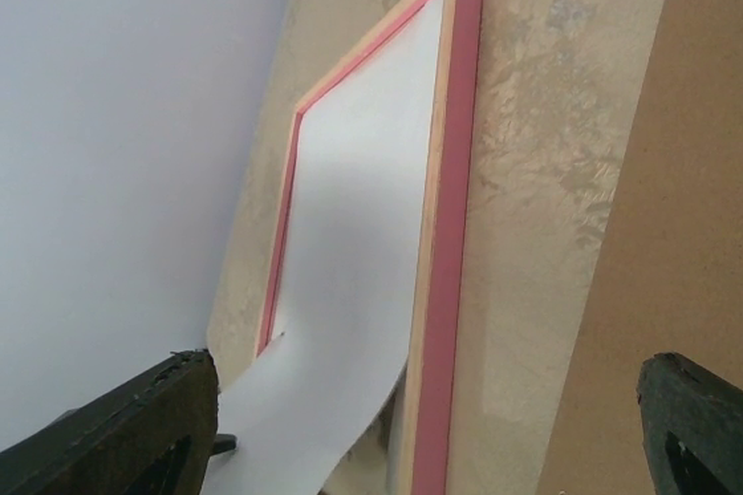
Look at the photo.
Operator: lateral delta fingertips to the white sheet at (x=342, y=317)
Robot: Left: 6.8 centimetres
Operator: The white sheet: how far in front of the fingers, along the direction the hand points?
Robot: Around 25.3 centimetres
